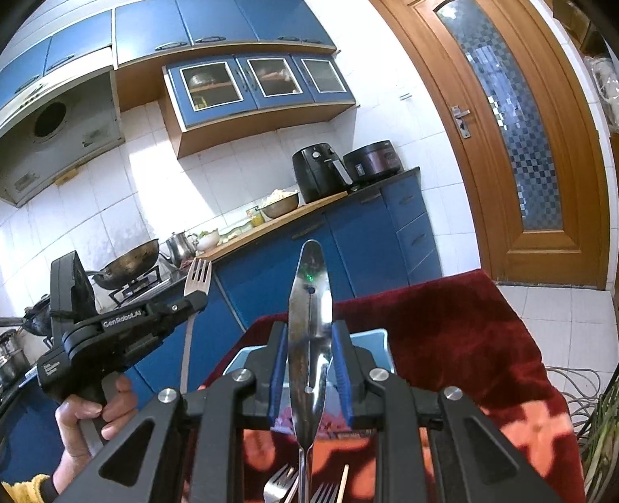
I need to know: is the spoon at (310,308) over 20 cm from the camera? Nope
Estimate how far from the lens the blue tray at (374,341) is. Use centimeters. Reply in plain English. The blue tray at (374,341) sits about 23.5 cm away.
How distant is the spoon at (310,308) from the blue tray at (374,341) (centimeters)? Reply in plain English. approx 14.3 cm
